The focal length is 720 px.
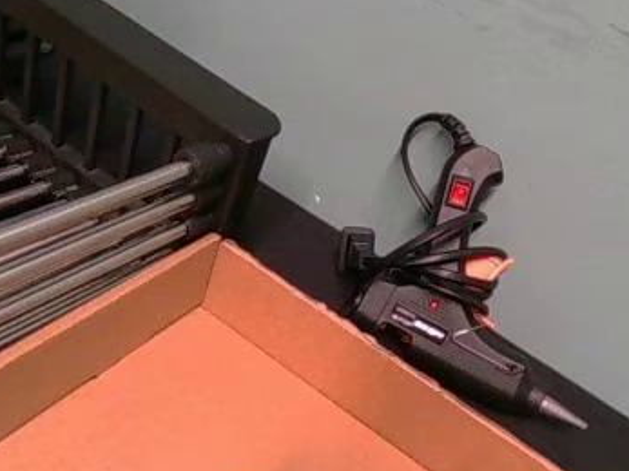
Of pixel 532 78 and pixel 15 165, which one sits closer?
pixel 532 78

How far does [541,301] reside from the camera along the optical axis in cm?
35.9

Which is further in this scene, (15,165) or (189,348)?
(15,165)

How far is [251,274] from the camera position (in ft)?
1.009

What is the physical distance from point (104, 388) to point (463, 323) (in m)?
0.160

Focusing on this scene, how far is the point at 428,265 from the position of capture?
0.330 metres

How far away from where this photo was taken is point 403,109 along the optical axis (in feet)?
1.205

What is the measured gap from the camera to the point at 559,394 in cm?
35.5

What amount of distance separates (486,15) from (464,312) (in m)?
0.136

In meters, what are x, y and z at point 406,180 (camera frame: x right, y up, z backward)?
(0.049, 0.029, -0.379)

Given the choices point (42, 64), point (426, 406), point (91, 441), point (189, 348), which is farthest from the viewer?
point (42, 64)

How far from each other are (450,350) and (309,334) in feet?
0.234

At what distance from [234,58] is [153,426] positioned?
0.227 meters

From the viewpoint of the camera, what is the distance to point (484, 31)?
0.331m

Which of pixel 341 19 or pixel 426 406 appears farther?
pixel 341 19

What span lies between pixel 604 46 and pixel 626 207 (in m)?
0.072

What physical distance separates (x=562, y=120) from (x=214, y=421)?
202 mm

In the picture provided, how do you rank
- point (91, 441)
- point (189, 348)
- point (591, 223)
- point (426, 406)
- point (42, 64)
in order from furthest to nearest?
point (42, 64), point (591, 223), point (189, 348), point (426, 406), point (91, 441)

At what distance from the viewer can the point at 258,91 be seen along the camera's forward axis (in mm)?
416

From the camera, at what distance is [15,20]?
13.56 inches

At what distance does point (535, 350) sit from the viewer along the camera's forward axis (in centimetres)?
37.0

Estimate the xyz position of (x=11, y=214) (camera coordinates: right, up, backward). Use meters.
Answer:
(-0.137, 0.009, -0.333)

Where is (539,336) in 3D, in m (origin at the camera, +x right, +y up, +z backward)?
(0.118, -0.053, -0.366)
